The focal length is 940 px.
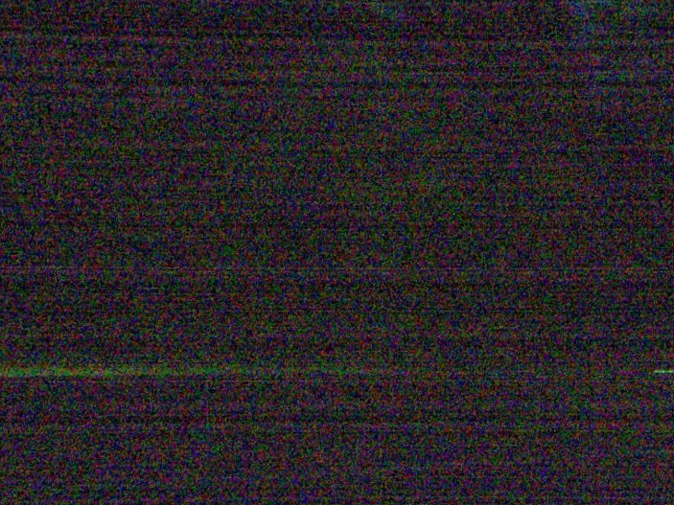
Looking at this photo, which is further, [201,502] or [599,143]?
[599,143]

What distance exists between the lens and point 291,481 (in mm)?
8851

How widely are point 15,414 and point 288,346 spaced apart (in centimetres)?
2592

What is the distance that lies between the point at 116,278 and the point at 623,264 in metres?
20.6

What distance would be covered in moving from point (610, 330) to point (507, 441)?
3037 cm

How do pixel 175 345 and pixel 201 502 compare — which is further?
pixel 175 345

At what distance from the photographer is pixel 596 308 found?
40.2m

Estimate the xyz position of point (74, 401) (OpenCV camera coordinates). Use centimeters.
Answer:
(-256, 144, 967)

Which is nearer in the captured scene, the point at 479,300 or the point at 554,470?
the point at 554,470

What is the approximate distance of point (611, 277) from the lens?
40.4 meters

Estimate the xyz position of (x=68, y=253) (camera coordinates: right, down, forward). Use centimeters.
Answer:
(-840, 9, 3156)

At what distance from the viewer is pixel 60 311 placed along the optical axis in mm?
31883

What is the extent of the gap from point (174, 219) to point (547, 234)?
14787 mm

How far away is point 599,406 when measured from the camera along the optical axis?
12231mm

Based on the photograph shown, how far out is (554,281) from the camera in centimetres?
4025

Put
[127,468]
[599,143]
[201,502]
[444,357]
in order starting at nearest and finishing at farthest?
[201,502] → [127,468] → [444,357] → [599,143]

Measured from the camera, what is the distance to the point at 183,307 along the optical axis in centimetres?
3264

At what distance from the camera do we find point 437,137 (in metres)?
35.8

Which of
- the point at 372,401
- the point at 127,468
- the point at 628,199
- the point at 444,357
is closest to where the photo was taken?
the point at 127,468

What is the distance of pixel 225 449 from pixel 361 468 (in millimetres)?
1442

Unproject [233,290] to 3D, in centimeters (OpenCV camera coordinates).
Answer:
(-358, 133, 3425)

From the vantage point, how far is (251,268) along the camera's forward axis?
113 ft

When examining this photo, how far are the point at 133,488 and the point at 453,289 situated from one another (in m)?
29.3
